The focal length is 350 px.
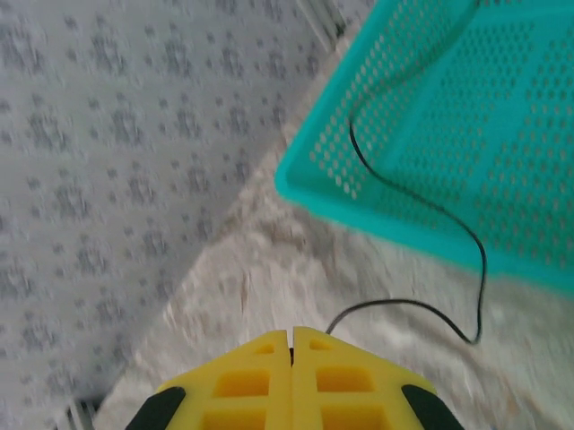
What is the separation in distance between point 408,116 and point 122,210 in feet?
1.269

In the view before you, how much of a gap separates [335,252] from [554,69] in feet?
0.893

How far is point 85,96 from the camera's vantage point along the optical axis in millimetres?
411

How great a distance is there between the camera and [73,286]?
46.2cm

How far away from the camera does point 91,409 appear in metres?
0.510

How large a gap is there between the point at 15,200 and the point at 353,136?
38.4 cm

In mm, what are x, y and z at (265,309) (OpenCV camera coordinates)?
(-26, 105, 391)

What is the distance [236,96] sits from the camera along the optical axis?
1.780 ft

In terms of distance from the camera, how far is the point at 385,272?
0.331 meters

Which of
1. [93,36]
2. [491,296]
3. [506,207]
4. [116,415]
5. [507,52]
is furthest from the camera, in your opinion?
[116,415]

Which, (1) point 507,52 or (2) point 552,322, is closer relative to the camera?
(2) point 552,322

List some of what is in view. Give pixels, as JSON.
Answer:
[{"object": "black cable", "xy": [421, 202]}]

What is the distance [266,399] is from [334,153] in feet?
1.006

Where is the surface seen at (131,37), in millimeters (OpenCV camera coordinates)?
(-192, -218, 424)

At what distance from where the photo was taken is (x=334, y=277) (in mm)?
360

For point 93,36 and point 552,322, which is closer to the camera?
point 552,322

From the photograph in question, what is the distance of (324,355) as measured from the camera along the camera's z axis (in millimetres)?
75

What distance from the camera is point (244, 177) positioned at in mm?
596
